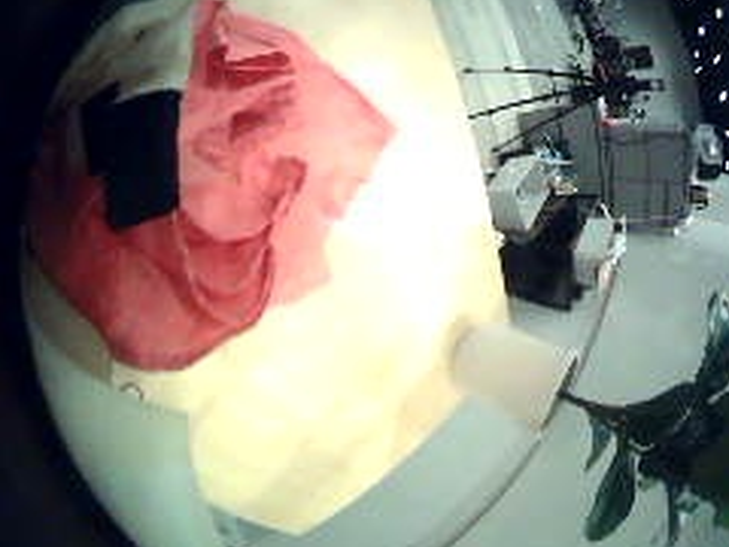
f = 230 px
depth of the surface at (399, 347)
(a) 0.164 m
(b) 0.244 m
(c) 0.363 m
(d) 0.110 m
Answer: (c)
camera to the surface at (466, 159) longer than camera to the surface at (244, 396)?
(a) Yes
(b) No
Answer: (a)
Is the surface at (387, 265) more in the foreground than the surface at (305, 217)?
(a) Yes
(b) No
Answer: (b)
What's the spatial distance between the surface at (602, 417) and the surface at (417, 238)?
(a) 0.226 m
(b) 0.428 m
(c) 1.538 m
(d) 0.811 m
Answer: (b)
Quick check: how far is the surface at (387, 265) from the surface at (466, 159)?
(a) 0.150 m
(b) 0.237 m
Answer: (b)
